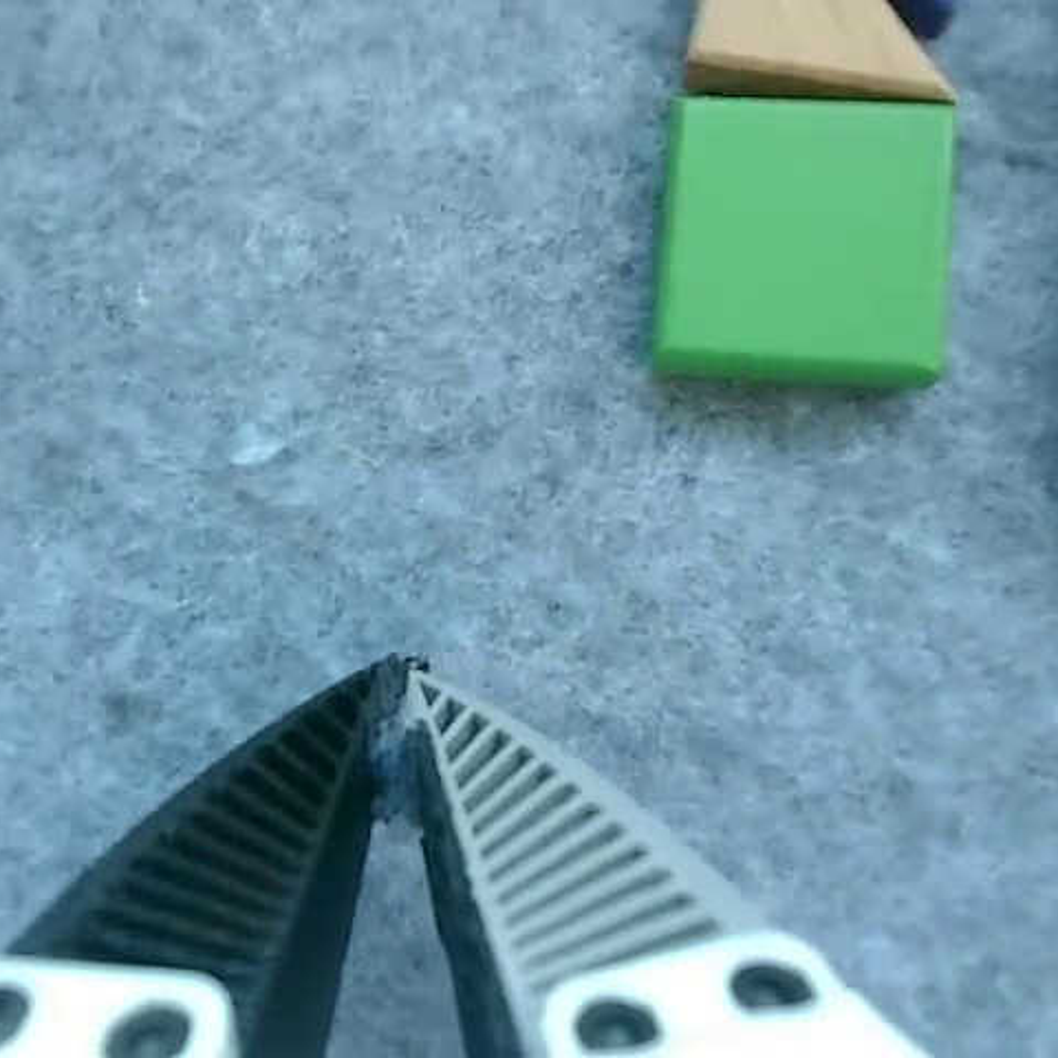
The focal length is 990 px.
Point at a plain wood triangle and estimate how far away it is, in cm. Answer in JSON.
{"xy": [823, 49], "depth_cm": 12.5}
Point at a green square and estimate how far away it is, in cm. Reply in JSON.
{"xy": [807, 208], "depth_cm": 12.3}
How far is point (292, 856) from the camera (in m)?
0.09
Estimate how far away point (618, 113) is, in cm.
13.7
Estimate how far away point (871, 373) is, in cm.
12.2
